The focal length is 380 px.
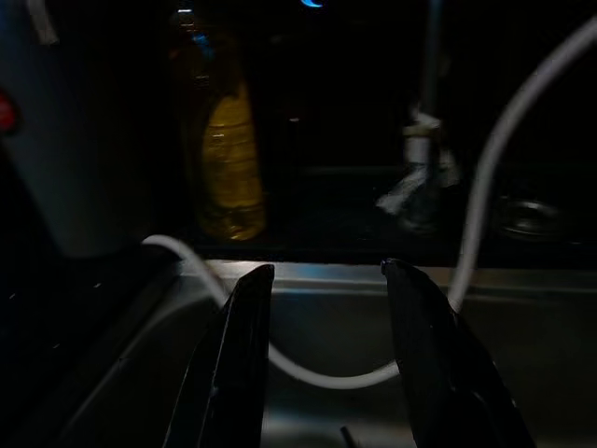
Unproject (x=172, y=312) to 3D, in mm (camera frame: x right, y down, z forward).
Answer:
(-123, 94, 367)

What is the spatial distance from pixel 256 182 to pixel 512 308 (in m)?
0.274

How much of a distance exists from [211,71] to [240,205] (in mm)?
139

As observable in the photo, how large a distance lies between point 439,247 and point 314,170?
0.161 metres

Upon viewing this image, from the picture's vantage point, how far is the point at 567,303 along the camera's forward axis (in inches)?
12.85

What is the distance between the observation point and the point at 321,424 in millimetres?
413

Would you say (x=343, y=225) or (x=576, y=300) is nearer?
(x=576, y=300)

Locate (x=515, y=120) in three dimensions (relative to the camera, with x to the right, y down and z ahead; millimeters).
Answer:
(157, -69, 272)

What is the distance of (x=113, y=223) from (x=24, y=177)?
0.092 m

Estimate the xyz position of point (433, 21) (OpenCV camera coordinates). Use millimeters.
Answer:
(108, -155, 302)

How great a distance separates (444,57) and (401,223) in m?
0.166

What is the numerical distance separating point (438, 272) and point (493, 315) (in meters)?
0.062

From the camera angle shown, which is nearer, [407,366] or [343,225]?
[407,366]

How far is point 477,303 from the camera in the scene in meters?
0.350

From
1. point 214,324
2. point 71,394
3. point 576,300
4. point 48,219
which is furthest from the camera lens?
point 48,219

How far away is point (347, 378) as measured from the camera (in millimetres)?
354

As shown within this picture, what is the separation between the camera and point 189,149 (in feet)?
1.325

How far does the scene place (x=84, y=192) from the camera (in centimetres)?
36.7

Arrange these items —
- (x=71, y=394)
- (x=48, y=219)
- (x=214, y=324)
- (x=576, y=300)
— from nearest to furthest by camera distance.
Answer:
(x=214, y=324) < (x=71, y=394) < (x=576, y=300) < (x=48, y=219)

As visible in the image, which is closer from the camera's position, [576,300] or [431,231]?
[576,300]

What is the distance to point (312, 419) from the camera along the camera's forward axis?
0.415 metres

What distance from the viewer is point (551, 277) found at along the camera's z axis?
1.117ft

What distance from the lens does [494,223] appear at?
1.253 ft
